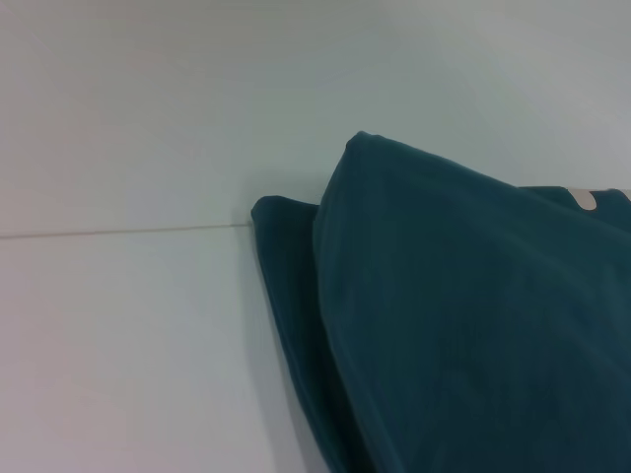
Identify whichever of the spot at pixel (238, 158) and the spot at pixel (215, 448) lies farther from the camera. The spot at pixel (238, 158)
Identify whichever of the spot at pixel (39, 174) and the spot at pixel (497, 382) lies farther from the camera. The spot at pixel (39, 174)
Identify whichever of the spot at pixel (207, 417) and the spot at pixel (109, 209) lies farther from the camera. The spot at pixel (109, 209)
camera to the spot at pixel (226, 199) distance pls
Give it in mm. 343 millimeters
Based on this photo, what's the distance between the spot at pixel (497, 382) and the spot at pixel (109, 209)? Give it in mm. 212 millimeters
Measure how far the spot at pixel (215, 448) and the spot at pixel (39, 174) are from each other. Give it in mm. 197 millimeters
Quick check: how far is the spot at pixel (226, 199) from the spot at pixel (238, 158)? Give it in mm. 46 millimeters
